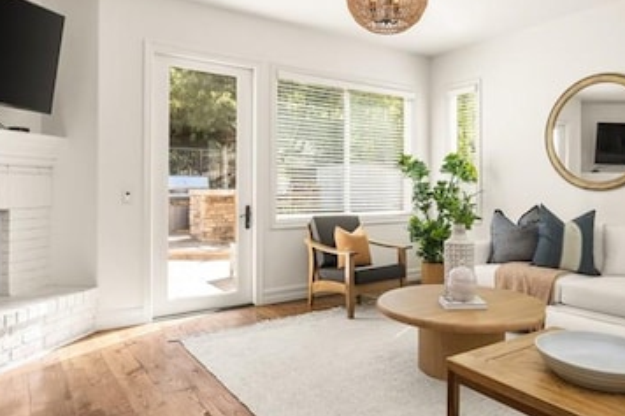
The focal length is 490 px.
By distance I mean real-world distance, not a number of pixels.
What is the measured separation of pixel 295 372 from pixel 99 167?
2243 mm

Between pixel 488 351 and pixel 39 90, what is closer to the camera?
pixel 488 351

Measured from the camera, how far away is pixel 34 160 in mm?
3898

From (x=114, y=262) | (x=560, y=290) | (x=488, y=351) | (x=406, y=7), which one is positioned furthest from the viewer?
(x=114, y=262)

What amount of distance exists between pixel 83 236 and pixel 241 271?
1351 mm

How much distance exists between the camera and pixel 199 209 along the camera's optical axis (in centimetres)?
453

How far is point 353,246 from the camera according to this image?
4285mm

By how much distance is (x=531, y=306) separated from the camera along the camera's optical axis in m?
2.69

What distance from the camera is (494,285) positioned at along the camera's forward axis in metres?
3.89

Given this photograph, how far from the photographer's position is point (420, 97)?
5.72m

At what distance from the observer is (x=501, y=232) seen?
13.5 feet

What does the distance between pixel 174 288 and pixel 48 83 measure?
6.20ft

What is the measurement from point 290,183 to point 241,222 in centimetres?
63

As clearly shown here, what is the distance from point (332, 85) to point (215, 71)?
49.0 inches

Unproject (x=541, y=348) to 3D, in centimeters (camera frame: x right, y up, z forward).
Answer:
(64, -39, 131)

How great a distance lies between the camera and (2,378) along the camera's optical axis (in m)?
3.18

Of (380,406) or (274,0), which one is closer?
(380,406)

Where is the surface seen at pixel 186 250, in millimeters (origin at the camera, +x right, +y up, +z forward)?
(-1072, -360, 4500)

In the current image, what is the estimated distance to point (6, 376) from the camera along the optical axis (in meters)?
3.21

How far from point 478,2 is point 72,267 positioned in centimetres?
394

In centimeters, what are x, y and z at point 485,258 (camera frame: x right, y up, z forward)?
(154, -44, 420)

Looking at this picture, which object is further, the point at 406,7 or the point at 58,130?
the point at 58,130

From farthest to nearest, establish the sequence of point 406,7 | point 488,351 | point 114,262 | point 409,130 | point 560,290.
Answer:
point 409,130, point 114,262, point 560,290, point 406,7, point 488,351
